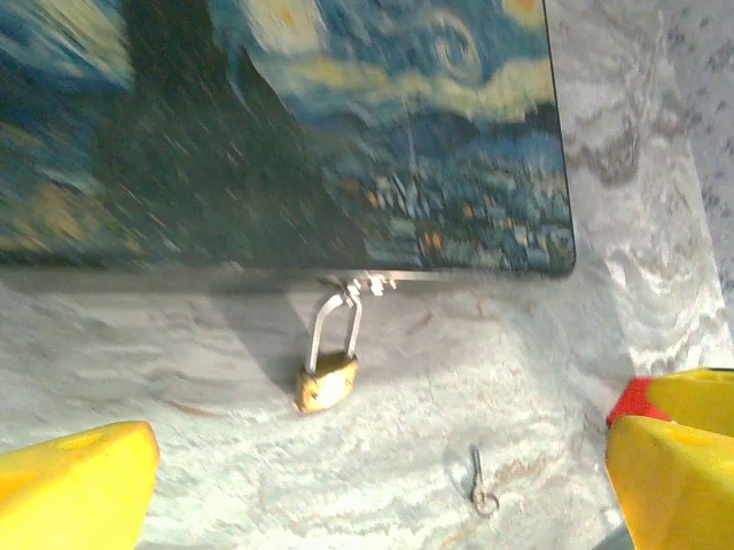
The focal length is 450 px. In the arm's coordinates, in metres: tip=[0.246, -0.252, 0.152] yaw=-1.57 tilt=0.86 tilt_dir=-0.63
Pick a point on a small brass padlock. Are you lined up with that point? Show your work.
Small brass padlock: at (326, 382)
Spot straight below the gripper: (208, 404)
Offset right in the image: about 0.048 m
Offset up in the image: about 0.010 m
Image right, in the arm's axes = (cos(yaw), sin(yaw)) = (cos(-1.57), sin(-1.57)) = (0.001, -1.000)
Image up, in the arm's axes = (-sin(yaw), cos(yaw)) = (1.000, 0.001)
Move = offset right * image right + offset up * image up = 0.048 * (0.001, -1.000) + 0.010 * (1.000, 0.001) = (0.010, -0.048) m
Goal = tip + move = (0.246, -0.252) + (0.010, -0.048) = (0.256, -0.300) m
Distance to move = sqrt(0.010^2 + (-0.048)^2) = 0.049 m
Lined up (within 0.02 m)? 0.049 >= 0.02, so no
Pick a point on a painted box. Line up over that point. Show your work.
Painted box: at (344, 126)
Spot straight below the gripper: (208, 404)
Offset right in the image: about 0.017 m
Offset up in the image: about 0.101 m
Image right, in the arm's axes = (cos(yaw), sin(yaw)) = (cos(-1.57), sin(-1.57)) = (0.001, -1.000)
Image up, in the arm's axes = (-sin(yaw), cos(yaw)) = (1.000, 0.001)
Move = offset right * image right + offset up * image up = 0.017 * (0.001, -1.000) + 0.101 * (1.000, 0.001) = (0.101, -0.017) m
Goal = tip + move = (0.246, -0.252) + (0.101, -0.017) = (0.347, -0.269) m
Distance to move = sqrt(0.101^2 + (-0.017)^2) = 0.102 m
Lined up before moving (within 0.02 m)? 0.102 >= 0.02, so no
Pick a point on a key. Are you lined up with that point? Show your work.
Key: at (483, 487)
Spot straight below the gripper: (208, 404)
Offset right in the image: about 0.175 m
Offset up in the image: about -0.058 m
Image right, in the arm's axes = (cos(yaw), sin(yaw)) = (cos(-1.57), sin(-1.57)) = (0.001, -1.000)
Image up, in the arm's axes = (-sin(yaw), cos(yaw)) = (1.000, 0.001)
Move = offset right * image right + offset up * image up = 0.175 * (0.001, -1.000) + (-0.058) * (1.000, 0.001) = (-0.058, -0.175) m
Goal = tip + move = (0.246, -0.252) + (-0.058, -0.175) = (0.188, -0.427) m
Distance to move = sqrt((-0.058)^2 + (-0.175)^2) = 0.184 m
Lined up (within 0.02 m)? 0.184 >= 0.02, so no
